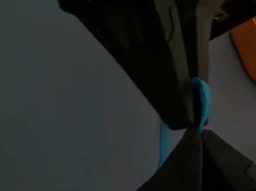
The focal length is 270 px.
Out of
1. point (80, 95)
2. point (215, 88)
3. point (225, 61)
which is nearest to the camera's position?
point (80, 95)

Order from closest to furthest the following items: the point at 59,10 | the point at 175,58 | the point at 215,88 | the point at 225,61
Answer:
the point at 175,58 → the point at 59,10 → the point at 215,88 → the point at 225,61

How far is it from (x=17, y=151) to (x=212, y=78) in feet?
0.727

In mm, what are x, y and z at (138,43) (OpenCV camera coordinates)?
(5, -21, 109)

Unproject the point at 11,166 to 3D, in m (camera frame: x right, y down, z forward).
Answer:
(-0.079, 0.050, 0.202)

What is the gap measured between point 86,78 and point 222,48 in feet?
0.672

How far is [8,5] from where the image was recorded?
27.0cm

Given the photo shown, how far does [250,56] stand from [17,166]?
29.3cm

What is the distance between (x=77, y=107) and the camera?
0.242 meters

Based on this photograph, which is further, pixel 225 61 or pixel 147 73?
pixel 225 61

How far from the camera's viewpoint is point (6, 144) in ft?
0.685

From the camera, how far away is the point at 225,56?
13.88 inches

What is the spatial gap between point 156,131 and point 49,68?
0.369 feet

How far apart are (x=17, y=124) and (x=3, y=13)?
0.111 m

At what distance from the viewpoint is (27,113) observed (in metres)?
0.225

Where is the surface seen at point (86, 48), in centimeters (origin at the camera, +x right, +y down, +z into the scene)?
(-3.9, -4.7, 27.6)

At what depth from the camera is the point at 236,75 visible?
1.120ft

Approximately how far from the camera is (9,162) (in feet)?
0.666

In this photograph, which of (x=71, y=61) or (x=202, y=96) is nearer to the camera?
(x=202, y=96)

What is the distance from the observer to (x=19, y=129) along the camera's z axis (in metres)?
0.217

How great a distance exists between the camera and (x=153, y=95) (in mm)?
110

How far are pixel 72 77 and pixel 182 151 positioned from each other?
0.189 meters

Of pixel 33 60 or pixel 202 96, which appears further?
pixel 33 60
